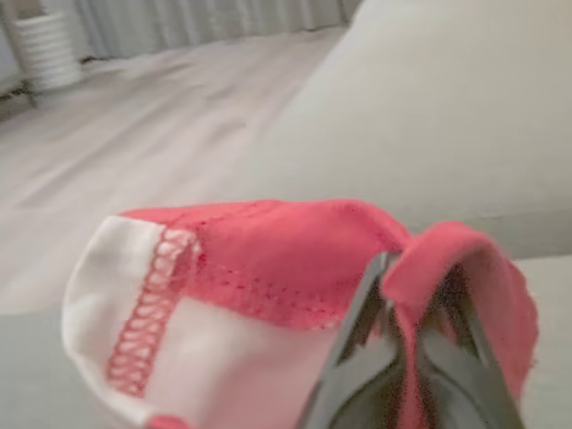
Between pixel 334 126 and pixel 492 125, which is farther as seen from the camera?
pixel 334 126

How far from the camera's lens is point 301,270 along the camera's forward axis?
0.099 metres

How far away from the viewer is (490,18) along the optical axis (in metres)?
1.012

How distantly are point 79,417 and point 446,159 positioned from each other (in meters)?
0.367

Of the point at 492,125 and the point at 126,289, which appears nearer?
the point at 126,289

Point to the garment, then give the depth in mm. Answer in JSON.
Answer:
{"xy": [232, 309], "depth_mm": 99}

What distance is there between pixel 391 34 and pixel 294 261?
3.297ft

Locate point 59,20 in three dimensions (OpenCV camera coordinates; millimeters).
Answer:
(-1094, -957, 3230)

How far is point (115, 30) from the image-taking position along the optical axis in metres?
3.914

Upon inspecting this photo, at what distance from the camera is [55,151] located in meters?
2.273

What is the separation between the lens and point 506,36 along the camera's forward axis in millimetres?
870

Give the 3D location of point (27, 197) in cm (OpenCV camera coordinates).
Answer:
(-72.1, -4.6, 188.1)

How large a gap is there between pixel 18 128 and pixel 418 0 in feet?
6.272

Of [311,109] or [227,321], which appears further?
[311,109]

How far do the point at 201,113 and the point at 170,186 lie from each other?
0.717 m

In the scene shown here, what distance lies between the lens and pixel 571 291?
30.2 cm

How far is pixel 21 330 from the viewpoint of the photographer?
42.1cm

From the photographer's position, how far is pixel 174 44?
3874mm
